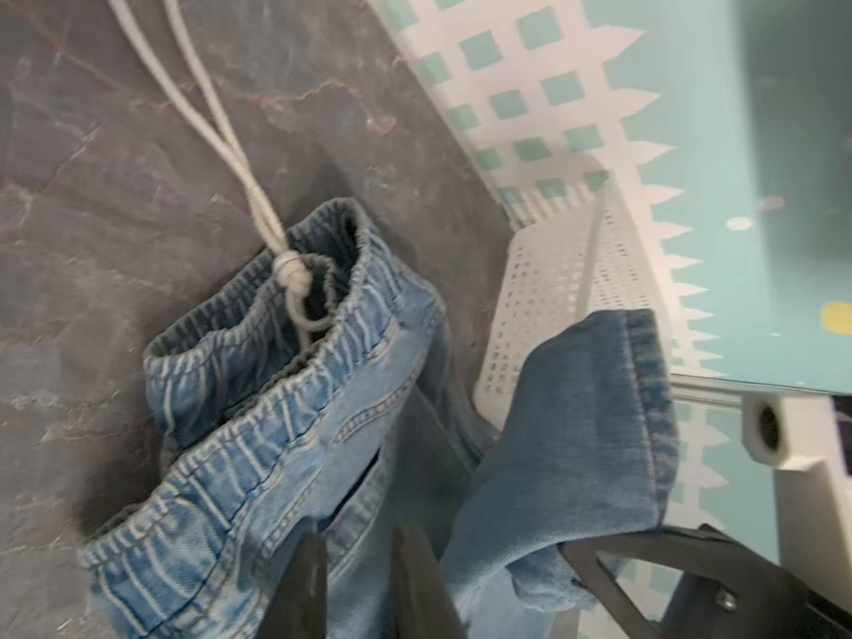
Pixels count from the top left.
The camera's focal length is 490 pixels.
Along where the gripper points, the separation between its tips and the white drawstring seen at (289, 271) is 19.1 cm.
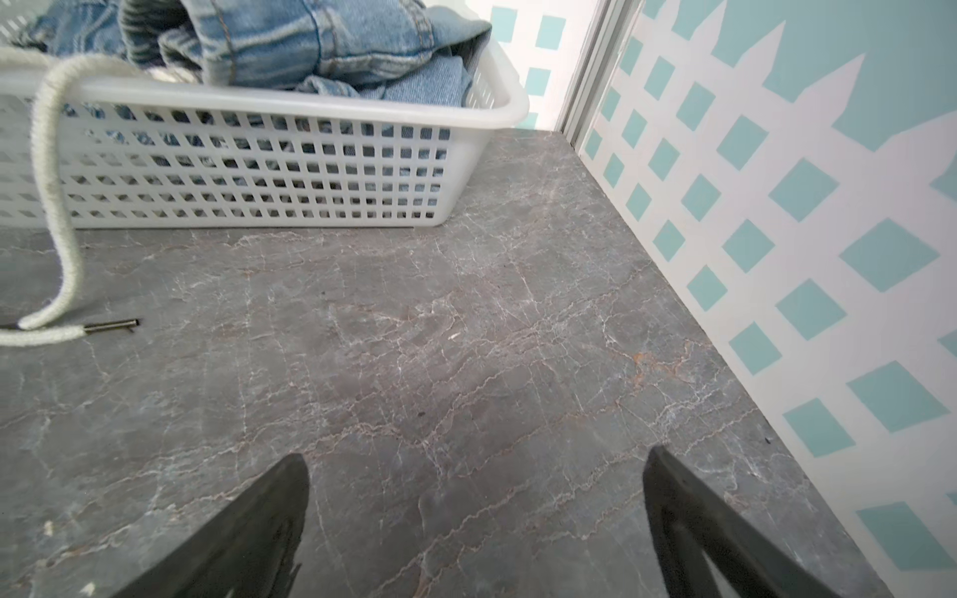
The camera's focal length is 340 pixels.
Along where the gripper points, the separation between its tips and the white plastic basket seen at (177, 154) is 12.9 cm.
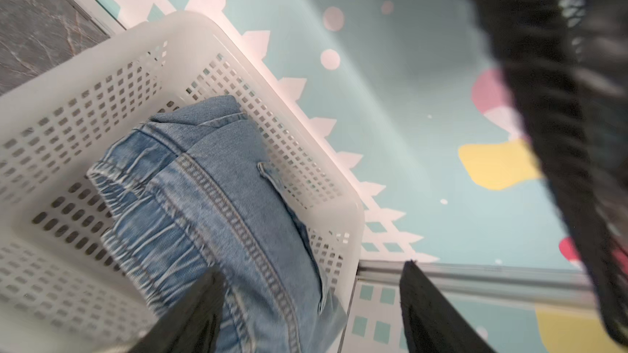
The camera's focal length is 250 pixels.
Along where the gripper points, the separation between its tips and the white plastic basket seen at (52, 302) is 4.1 cm.
